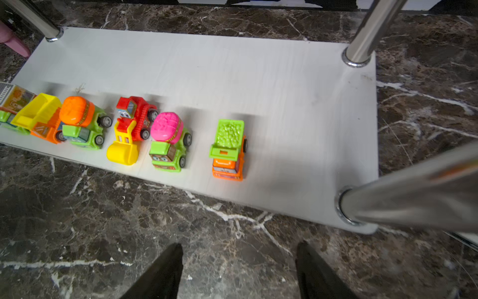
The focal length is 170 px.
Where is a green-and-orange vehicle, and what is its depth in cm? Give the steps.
Position in the image: (229, 146)
Edge pixels: (224, 178), (232, 120)
Size in pixels = √((232 - 224)² + (178 - 120)²) = 59 px
True size ≈ 5.2 cm
Distance = focal length · true size / size in pixels = 170 · 5.2 / 59 = 15.0 cm
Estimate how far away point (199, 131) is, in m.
0.19
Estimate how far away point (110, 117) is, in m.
0.21
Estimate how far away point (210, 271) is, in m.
0.20
